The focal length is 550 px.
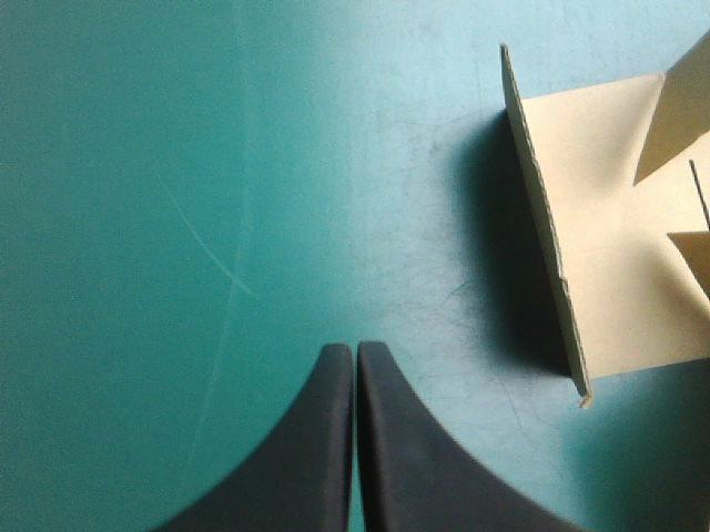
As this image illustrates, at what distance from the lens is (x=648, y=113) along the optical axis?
1.146 ft

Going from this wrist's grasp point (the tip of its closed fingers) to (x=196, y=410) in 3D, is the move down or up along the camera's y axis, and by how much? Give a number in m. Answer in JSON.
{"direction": "down", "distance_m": 0.072}

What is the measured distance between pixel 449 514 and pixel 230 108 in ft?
1.06

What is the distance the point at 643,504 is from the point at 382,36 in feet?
1.07

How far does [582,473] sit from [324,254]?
0.20m

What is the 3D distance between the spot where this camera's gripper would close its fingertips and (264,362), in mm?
223

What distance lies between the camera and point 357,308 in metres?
0.34

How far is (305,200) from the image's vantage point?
0.34 m

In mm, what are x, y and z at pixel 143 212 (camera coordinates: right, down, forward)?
(-129, -16, 343)

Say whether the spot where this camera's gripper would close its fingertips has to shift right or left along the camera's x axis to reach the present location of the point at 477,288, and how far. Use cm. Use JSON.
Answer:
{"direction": "right", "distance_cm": 7.6}

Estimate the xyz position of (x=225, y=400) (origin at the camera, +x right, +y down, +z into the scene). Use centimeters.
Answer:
(-7.5, 9.8, 33.0)

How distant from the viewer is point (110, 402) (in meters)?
0.33

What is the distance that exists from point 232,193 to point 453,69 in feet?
0.53

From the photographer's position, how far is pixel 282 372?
332 mm

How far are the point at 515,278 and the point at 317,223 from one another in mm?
126

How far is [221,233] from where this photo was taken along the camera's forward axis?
1.120ft

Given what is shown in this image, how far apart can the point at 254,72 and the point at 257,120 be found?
0.03m

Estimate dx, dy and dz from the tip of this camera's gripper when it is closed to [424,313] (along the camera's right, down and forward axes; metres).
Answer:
(0.044, 0.014, 0.215)

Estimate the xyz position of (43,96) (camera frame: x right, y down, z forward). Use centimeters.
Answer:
(-19.5, -9.0, 35.2)

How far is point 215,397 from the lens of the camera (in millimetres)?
330

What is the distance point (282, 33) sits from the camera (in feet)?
1.17

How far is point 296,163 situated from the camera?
346 millimetres
